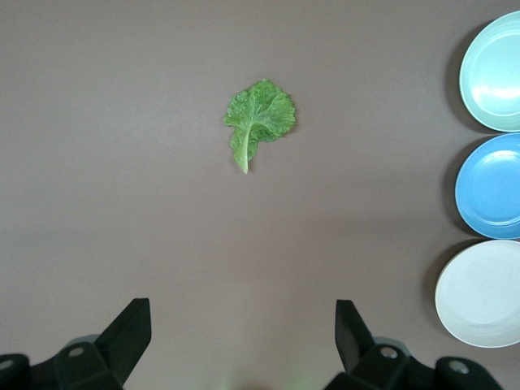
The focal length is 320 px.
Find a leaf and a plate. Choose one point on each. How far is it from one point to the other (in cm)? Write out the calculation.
Leaf: pixel (261, 111), depth ~ 58.2 cm
Plate: pixel (477, 292), depth ~ 62.3 cm
Difference in the image plane ~ 55.4 cm
Depth difference = 62.3 - 58.2 = 4.1 cm
Total distance = sqrt(difference in the image plane**2 + depth difference**2) = sqrt(55.4**2 + 4.1**2) = 55.6 cm
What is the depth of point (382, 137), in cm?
59.2
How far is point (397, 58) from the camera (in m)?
0.57
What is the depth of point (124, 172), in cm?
63.3
